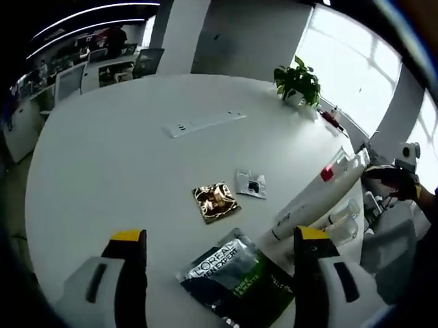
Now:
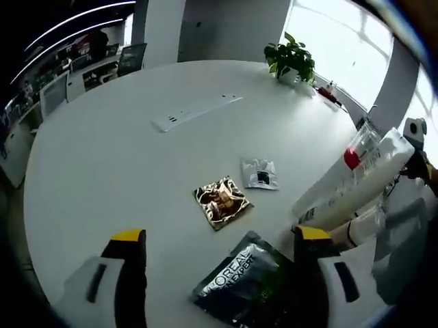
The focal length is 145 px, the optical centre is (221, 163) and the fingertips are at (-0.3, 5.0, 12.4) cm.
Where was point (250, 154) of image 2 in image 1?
[246, 166]
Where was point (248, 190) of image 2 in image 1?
[239, 195]
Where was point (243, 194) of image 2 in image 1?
[234, 197]
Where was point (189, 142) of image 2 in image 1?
[194, 149]
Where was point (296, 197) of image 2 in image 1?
[281, 207]
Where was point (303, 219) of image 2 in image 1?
[282, 221]
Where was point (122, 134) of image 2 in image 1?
[134, 134]
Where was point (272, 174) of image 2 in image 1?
[261, 185]
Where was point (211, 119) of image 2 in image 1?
[216, 132]
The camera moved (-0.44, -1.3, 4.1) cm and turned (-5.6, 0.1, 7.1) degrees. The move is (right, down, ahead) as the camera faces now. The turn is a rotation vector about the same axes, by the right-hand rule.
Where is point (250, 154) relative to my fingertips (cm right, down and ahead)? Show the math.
Same point in image 1: (246, 166)
Lens distortion: small
Without the rotation = (246, 166) rotated by (5.6, -0.1, -7.1) degrees = (245, 149)
Parallax in x = 245 - 250 = -5 px, too small to triangulate
Estimated depth ≈ 26.3 cm
Right of the camera ≈ 5.3 cm
Down from the camera ≈ -1.8 cm
Offset = (right, down, depth) - fingertips = (5.3, -1.8, 26.3) - (-0.3, 5.0, 12.4) = (5.6, -6.8, 13.9) cm
Would closing now pinch that exact spot? no
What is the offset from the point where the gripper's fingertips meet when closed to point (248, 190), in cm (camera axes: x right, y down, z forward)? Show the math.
Same point in image 1: (239, 195)
Lens distortion: small
Without the rotation = (239, 195) rotated by (5.6, -0.1, -7.1) degrees = (241, 178)
Parallax in y = 178 - 190 = -12 px
Pixels from centre = 178 - 163 = 15 px
Depth = (focal length * move down - pixels from centre * move ahead) / parallax = (145 * (-1.3) - 15 * 4.1) / (-12) = (-188.5 - 61.5) / (-12) = -250 / (-12) = 20.8 cm
Right of the camera = (x - centre x) * depth / focal length = (248 - 221) * 20.8 / 145 = 3.9 cm
Down from the camera = (y - centre y) * depth / focal length = (190 - 163) * 20.8 / 145 = 3.9 cm
Offset = (right, down, depth) - fingertips = (3.9, 3.9, 20.8) - (-0.3, 5.0, 12.4) = (4.2, -1.1, 8.4) cm
Would closing now pinch that exact spot? no
